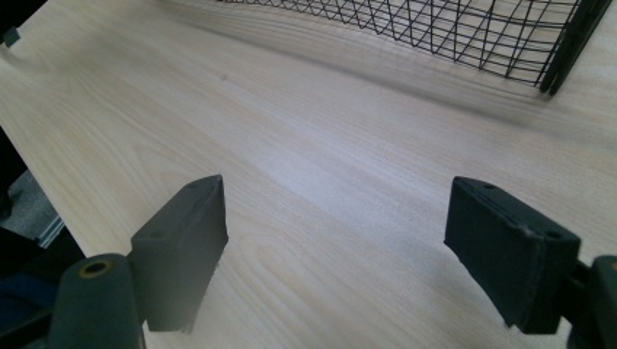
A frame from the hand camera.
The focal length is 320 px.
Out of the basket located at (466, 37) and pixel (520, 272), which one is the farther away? The basket located at (466, 37), I'd say.
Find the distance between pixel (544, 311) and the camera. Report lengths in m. Roughly 0.068 m from the viewpoint.
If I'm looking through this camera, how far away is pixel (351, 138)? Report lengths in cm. I'd estimate 17.4 cm.
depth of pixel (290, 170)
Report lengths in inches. That's 7.0 in.
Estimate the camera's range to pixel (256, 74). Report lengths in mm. I'd estimate 223 mm.
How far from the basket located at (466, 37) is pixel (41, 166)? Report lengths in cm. Just about 33.1 cm.
